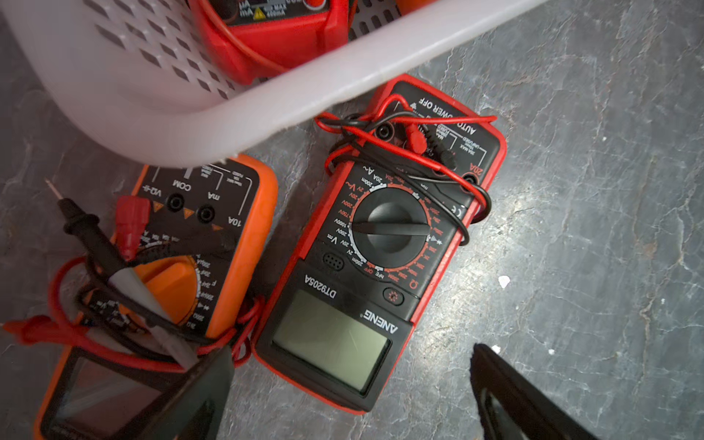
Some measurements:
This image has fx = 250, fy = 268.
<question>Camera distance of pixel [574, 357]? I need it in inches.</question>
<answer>I'd estimate 7.4 in.</answer>
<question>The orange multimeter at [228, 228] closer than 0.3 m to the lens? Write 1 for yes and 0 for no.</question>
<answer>1</answer>
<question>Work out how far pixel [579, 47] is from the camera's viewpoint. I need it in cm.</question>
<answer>Roughly 18.4 cm from the viewpoint.</answer>
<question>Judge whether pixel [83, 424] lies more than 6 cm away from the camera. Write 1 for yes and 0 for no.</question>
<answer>1</answer>
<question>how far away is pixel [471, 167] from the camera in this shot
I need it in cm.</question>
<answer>14.4 cm or so.</answer>
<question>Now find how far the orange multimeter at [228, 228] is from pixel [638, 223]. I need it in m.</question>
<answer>Around 0.292 m, point to point.</answer>
